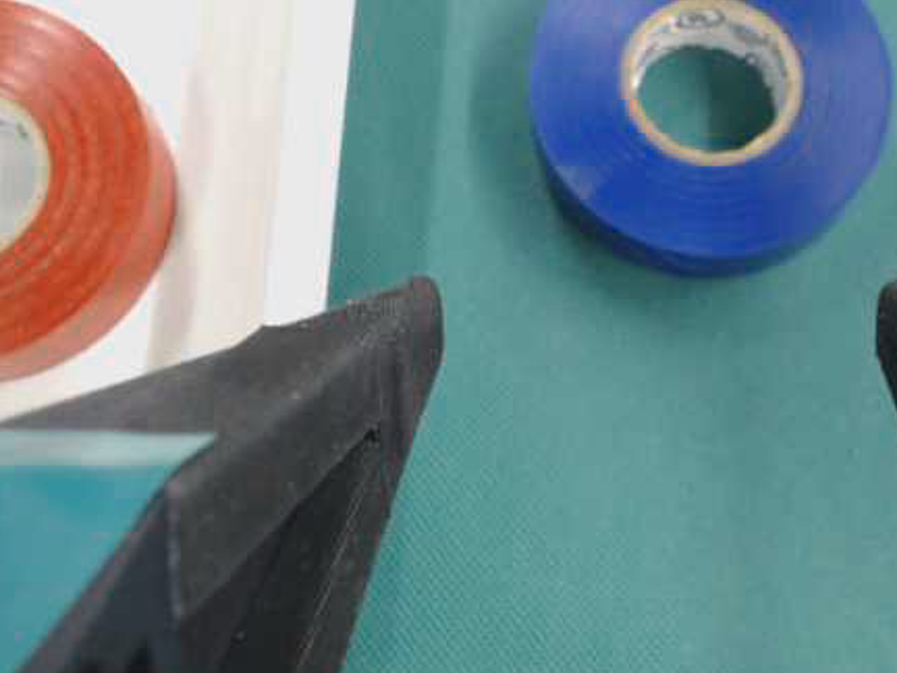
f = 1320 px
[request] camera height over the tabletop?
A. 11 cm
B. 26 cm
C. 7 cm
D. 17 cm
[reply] B
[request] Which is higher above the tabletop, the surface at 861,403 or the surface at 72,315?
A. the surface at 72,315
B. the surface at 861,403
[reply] A
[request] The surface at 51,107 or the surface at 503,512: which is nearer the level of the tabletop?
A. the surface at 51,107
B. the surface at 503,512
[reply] B
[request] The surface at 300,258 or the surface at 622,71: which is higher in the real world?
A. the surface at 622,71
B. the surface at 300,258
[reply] B
